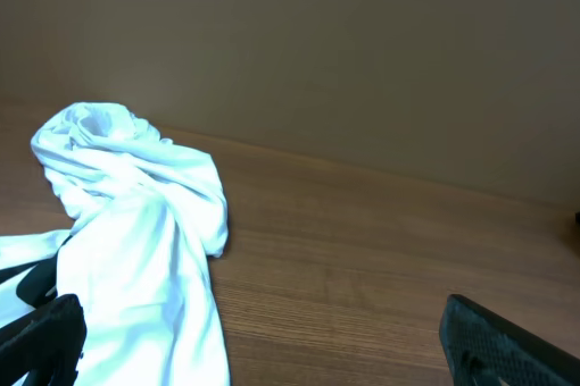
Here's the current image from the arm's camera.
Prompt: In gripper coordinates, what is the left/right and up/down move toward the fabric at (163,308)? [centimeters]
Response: left by 7.1 cm, down by 11.8 cm

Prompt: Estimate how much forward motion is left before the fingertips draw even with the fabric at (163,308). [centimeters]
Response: around 12.0 cm

